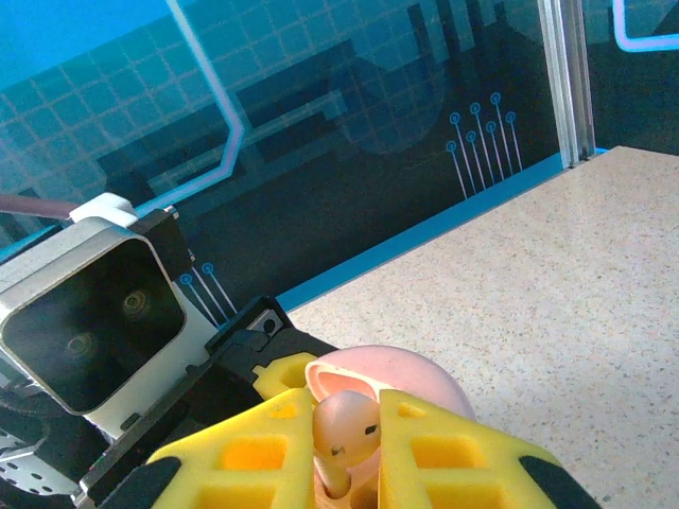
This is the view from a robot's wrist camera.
What distance separates pixel (16, 139) from the camera?
a: 0.514 metres
b: 0.990 metres
-> a
Compute the norm of the vector from pixel (178, 238) to pixel (35, 443).
a: 0.097 metres
b: 0.165 metres
-> b
How far from the camera would you say pixel (35, 443) is?
a: 0.111 metres
b: 0.214 metres
-> b
Find the depth of pixel (338, 312).
a: 0.230 metres
b: 0.880 metres
c: 0.359 metres
d: 0.562 metres
-> d
Estimate the distance that separates pixel (596, 222) and pixel (338, 312).
a: 0.345 metres
b: 0.596 metres
-> a
